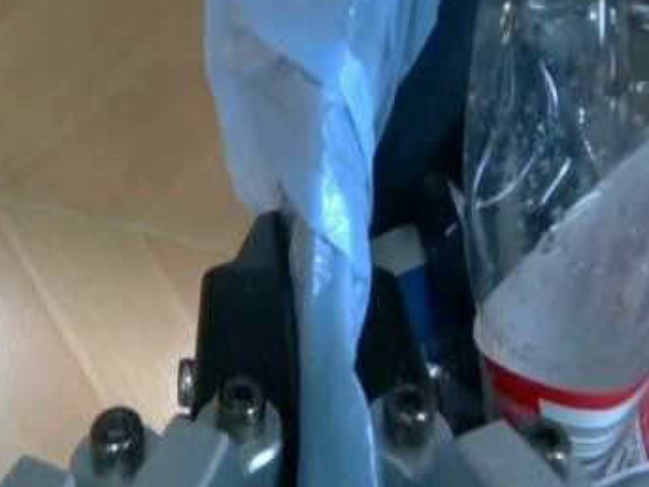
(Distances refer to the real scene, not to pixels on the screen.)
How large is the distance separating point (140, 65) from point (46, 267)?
26.0 centimetres

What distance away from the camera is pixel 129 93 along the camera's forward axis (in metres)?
0.87

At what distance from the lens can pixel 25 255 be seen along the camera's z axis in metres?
0.78

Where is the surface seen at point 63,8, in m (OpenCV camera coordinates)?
(-0.373, -0.253, 0.850)

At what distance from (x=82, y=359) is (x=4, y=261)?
5.52 inches

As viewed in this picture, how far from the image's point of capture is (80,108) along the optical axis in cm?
83.7

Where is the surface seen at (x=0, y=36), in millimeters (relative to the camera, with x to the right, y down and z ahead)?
(-447, -216, 809)

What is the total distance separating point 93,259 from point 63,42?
0.787 feet

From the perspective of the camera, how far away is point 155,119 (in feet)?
2.88

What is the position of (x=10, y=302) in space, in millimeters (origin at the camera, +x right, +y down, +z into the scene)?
(-408, 58, 761)

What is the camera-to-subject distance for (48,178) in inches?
31.71

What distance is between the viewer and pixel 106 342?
0.80 m

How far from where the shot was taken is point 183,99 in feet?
2.95

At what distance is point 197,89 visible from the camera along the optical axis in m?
0.90

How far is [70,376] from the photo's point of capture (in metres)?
0.78
